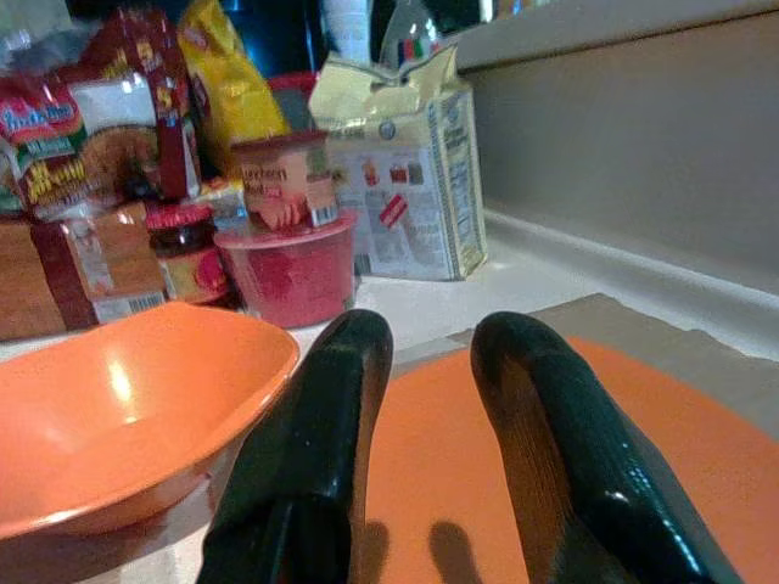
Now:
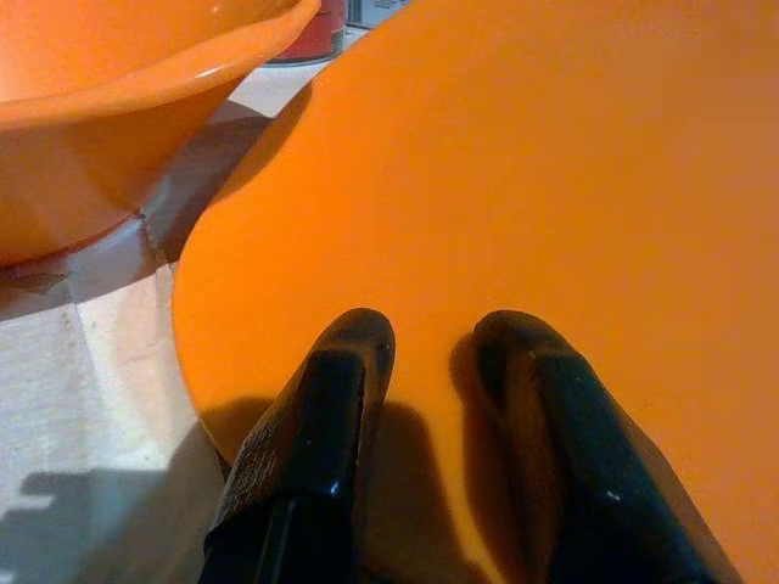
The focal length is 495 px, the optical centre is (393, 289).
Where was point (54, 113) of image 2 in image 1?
[168, 472]
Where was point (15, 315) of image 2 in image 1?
[142, 554]
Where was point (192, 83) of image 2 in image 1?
[224, 440]
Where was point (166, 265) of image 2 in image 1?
hidden
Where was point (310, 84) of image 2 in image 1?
hidden
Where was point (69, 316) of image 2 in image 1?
[168, 554]
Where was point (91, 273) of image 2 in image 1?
[180, 523]
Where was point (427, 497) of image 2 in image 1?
out of view
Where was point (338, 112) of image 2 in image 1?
hidden
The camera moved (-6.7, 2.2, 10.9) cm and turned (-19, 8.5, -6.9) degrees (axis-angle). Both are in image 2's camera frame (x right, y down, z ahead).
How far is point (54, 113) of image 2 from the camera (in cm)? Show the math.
In image 1: (168, 472)
Lens distortion: small
With the camera's turn undone = (168, 472) rotated by (19, -8.5, 6.9) degrees = (77, 275)
Parallax in y = 275 − 113 = 162 px
Pixels from centre = 275 − 289 = -14 px
Depth = (focal length × move down − pixels from centre × move ahead) / parallax = (495 × 2.2 − (-14) × 10.9) / 162 = (1089 − (-152.6)) / 162 = 1241.6 / 162 = 7.7 cm
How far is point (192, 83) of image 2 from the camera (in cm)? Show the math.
In image 1: (224, 440)
Lens distortion: small
With the camera's turn undone = (224, 440) rotated by (19, -8.5, 6.9) degrees = (137, 249)
Parallax in y = 249 − 83 = 166 px
Pixels from centre = 249 − 289 = -40 px
Depth = (focal length × move down − pixels from centre × move ahead) / parallax = (495 × 2.2 − (-40) × 10.9) / 166 = (1089 − (-436)) / 166 = 1525 / 166 = 9.2 cm
